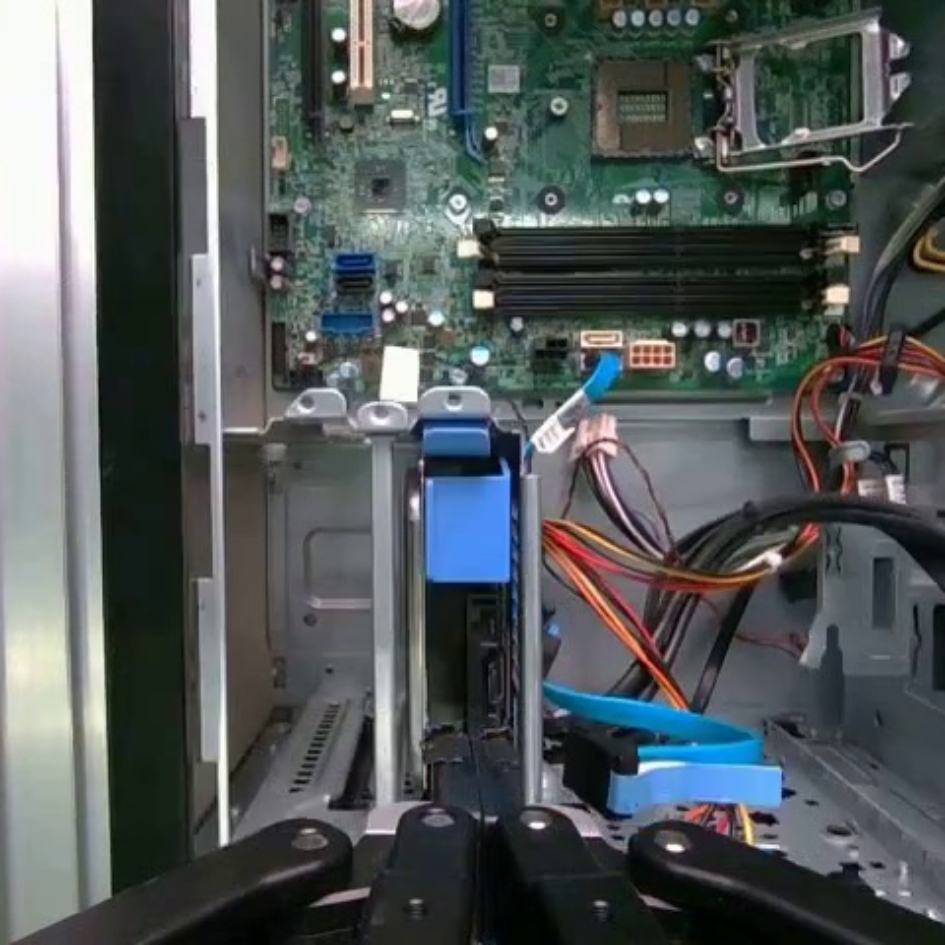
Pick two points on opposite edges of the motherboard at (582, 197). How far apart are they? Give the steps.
Actual span ≈ 24.5 cm
Edge pixels: (268, 197), (851, 197)
Span in the image = 851 − 268 = 583 px
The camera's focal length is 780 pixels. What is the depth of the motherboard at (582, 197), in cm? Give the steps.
Depth = focal length × actual span / span in the image = 780 × 24.5 / 583 = 32.8 cm
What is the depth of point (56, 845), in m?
0.363
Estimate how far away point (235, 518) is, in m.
0.293
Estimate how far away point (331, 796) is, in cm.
23.9
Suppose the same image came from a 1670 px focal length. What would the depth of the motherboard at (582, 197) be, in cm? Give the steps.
Depth = focal length × actual span / span in the image = 1670 × 24.5 / 583 = 70.2 cm
